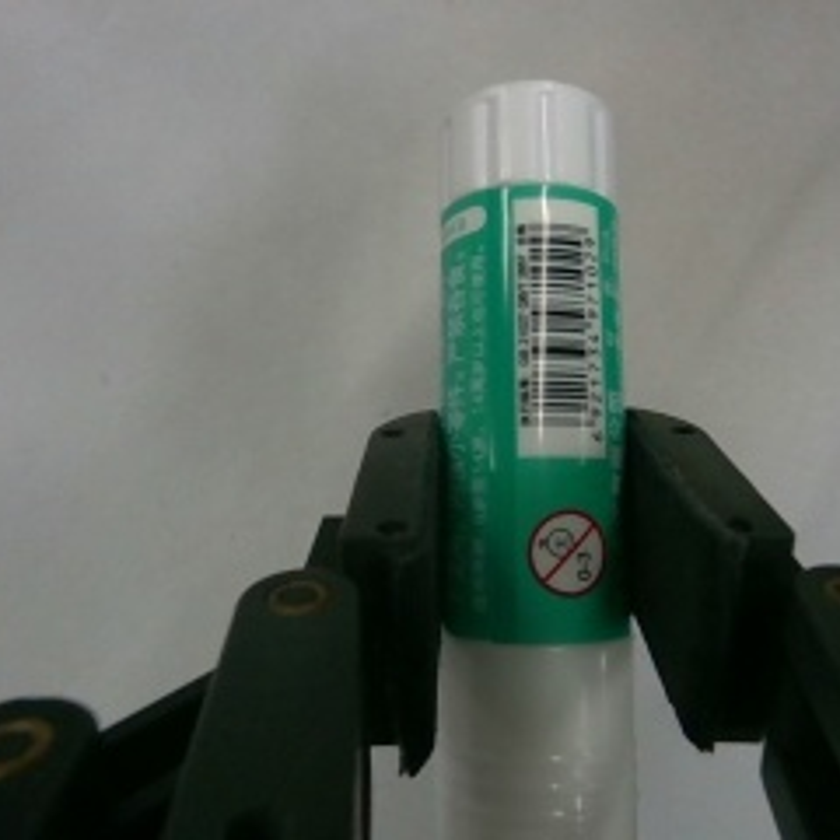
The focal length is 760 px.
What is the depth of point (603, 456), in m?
0.084
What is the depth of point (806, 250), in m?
0.187
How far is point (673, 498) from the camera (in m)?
0.076
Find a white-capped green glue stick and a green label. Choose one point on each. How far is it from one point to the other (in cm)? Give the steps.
White-capped green glue stick: pixel (537, 680), depth: about 7.8 cm
Green label: pixel (533, 372), depth: about 8.2 cm
Offset in the image plane: about 3.2 cm
Depth offset = 8.2 - 7.8 = 0.4 cm
Distance = sqrt(offset in the image plane^2 + depth offset^2) = sqrt(3.2^2 + 0.4^2) = 3.2 cm
